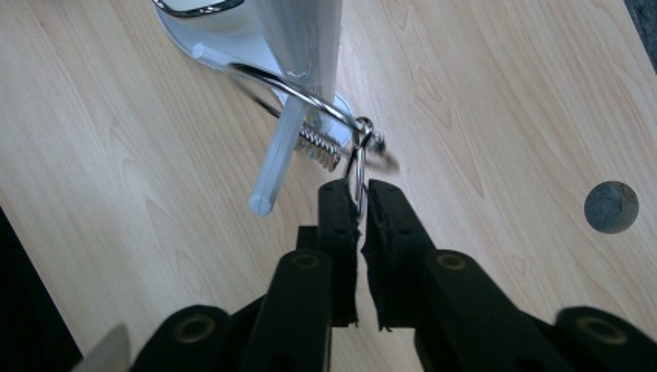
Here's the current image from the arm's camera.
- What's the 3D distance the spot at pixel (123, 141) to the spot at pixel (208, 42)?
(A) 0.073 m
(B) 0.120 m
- (B) 0.120 m
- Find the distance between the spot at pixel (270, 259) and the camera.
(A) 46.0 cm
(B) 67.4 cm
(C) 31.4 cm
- (C) 31.4 cm
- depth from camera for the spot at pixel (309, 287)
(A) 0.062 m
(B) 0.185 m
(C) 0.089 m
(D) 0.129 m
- (A) 0.062 m
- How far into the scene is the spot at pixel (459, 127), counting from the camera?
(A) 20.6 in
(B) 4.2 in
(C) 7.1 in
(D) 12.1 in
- (D) 12.1 in
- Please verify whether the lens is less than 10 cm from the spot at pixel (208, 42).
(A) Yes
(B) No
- (B) No
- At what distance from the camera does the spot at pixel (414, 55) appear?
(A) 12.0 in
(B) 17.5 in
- (A) 12.0 in
